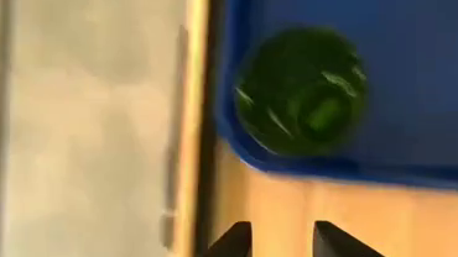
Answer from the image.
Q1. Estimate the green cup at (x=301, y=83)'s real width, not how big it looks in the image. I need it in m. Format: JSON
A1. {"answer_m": 0.089}

